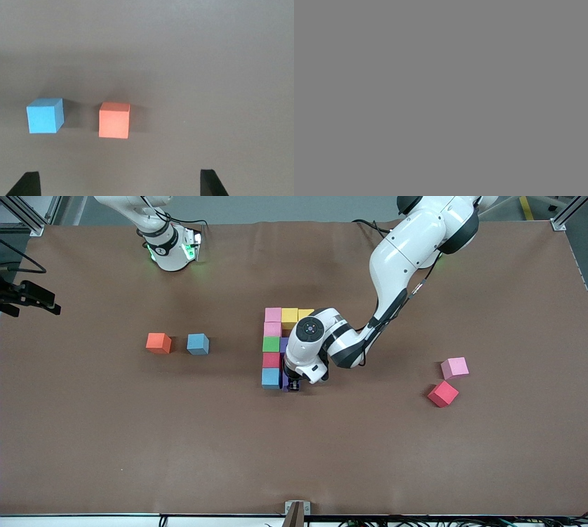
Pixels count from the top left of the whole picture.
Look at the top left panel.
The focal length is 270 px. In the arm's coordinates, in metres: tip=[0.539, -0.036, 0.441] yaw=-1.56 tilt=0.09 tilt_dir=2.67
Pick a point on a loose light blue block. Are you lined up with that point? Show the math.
Loose light blue block: at (45, 115)
Spot straight below the gripper: (139, 64)
Offset right in the picture: about -0.196 m
Offset up in the picture: about -0.097 m
Picture right, in the arm's axes = (cos(yaw), sin(yaw)) = (cos(-1.56), sin(-1.56)) = (0.011, -1.000)
Picture up, in the arm's axes = (-sin(yaw), cos(yaw)) = (1.000, 0.011)
Move = offset right * picture right + offset up * picture up = -0.196 * (0.011, -1.000) + (-0.097) * (1.000, 0.011) = (-0.099, 0.195) m
Target = tip + move = (0.539, -0.036) + (-0.099, 0.195) = (0.440, 0.159) m
Length of the move = sqrt((-0.099)^2 + 0.195^2) = 0.219 m
Lined up (within 0.02 m)? 0.219 >= 0.02, so no
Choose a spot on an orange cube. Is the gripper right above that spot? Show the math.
Orange cube: at (114, 119)
Spot straight below the gripper: (139, 64)
Offset right in the picture: about -0.052 m
Offset up in the picture: about -0.108 m
Picture right, in the arm's axes = (cos(yaw), sin(yaw)) = (cos(-1.56), sin(-1.56)) = (0.011, -1.000)
Picture up, in the arm's axes = (-sin(yaw), cos(yaw)) = (1.000, 0.011)
Move = offset right * picture right + offset up * picture up = -0.052 * (0.011, -1.000) + (-0.108) * (1.000, 0.011) = (-0.109, 0.051) m
Target = tip + move = (0.539, -0.036) + (-0.109, 0.051) = (0.430, 0.015) m
Length of the move = sqrt((-0.109)^2 + 0.051^2) = 0.120 m
Lined up (within 0.02 m)? 0.120 >= 0.02, so no
